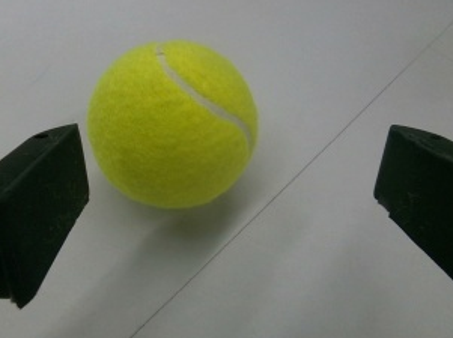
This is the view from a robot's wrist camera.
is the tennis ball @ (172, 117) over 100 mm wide no
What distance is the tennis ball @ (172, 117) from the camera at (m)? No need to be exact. 0.10 m from the camera.
